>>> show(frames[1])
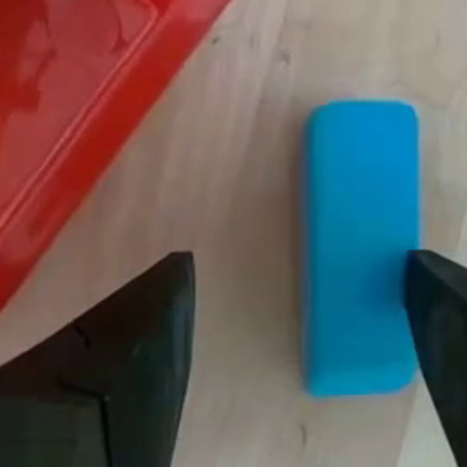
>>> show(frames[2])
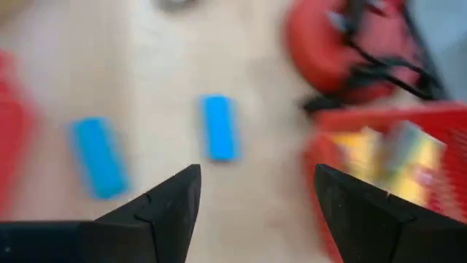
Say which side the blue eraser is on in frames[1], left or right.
right
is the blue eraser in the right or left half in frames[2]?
left
